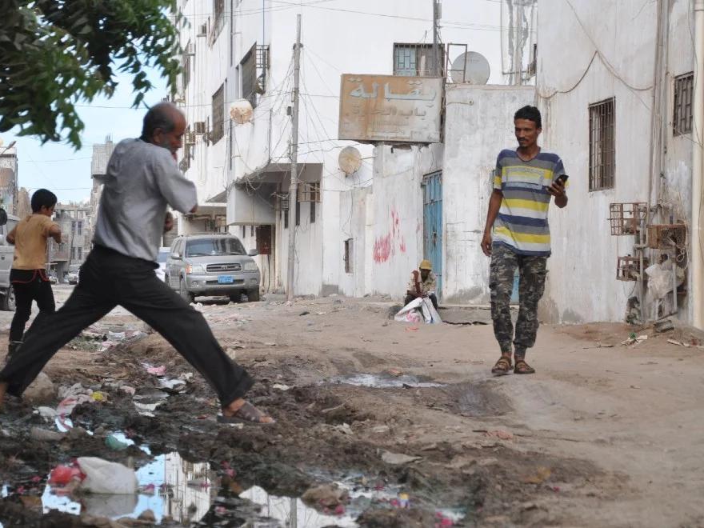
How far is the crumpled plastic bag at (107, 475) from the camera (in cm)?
436.3
